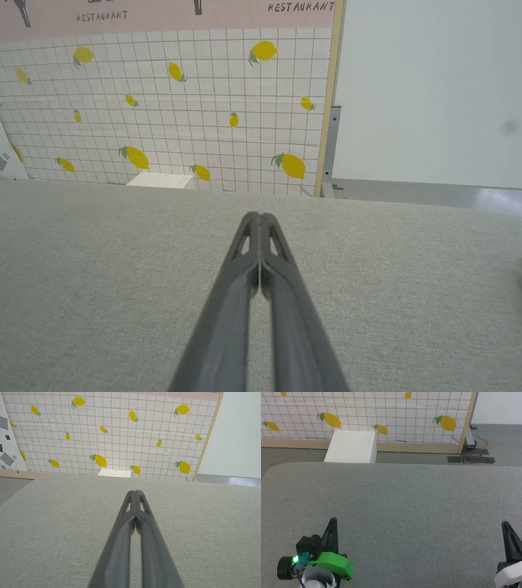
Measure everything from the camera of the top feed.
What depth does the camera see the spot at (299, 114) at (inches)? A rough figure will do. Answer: Estimated at 33 inches.
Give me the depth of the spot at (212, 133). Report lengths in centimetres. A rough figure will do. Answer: Roughly 91 centimetres from the viewpoint.
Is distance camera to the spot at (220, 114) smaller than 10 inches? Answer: no
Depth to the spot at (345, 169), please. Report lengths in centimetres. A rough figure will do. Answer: Approximately 107 centimetres.
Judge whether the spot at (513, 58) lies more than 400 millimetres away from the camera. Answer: yes
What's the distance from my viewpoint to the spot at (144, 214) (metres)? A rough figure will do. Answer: Around 0.38 metres.
